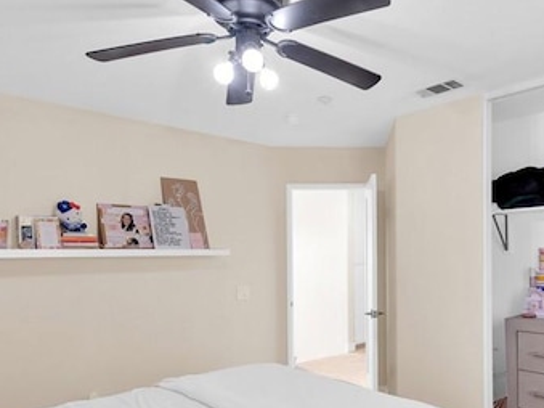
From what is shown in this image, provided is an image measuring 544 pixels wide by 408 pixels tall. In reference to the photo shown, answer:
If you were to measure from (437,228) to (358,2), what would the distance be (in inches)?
77.9

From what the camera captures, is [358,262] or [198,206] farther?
[358,262]

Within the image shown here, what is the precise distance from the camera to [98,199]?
11.5 feet

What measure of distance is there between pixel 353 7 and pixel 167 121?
2435 millimetres

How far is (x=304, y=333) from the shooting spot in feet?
18.6

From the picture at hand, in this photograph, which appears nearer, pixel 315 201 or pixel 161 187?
pixel 161 187

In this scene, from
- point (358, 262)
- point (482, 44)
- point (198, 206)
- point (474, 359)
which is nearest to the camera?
point (482, 44)

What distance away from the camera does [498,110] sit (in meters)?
3.17

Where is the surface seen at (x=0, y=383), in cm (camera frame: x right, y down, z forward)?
(-159, 109, 303)

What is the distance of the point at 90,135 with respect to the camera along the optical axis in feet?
11.5

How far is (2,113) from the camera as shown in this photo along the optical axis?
324cm

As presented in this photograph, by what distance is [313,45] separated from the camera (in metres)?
2.36

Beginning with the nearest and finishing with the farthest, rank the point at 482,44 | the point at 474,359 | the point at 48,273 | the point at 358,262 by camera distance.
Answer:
1. the point at 482,44
2. the point at 474,359
3. the point at 48,273
4. the point at 358,262

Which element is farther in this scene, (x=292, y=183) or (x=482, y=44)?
(x=292, y=183)

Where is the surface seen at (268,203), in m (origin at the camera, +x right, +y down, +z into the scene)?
(0.00, 0.01, 4.19)

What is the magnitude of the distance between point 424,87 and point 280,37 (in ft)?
3.33

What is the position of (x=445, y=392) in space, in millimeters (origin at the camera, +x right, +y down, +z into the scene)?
(1164, 1269, 2913)

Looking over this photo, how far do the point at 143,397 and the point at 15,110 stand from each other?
6.78 feet

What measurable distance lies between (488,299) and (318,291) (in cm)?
324

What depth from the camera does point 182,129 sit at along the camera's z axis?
3.89m

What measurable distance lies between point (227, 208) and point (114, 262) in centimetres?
97

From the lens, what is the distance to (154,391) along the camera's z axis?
7.34 ft

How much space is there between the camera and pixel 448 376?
9.52ft
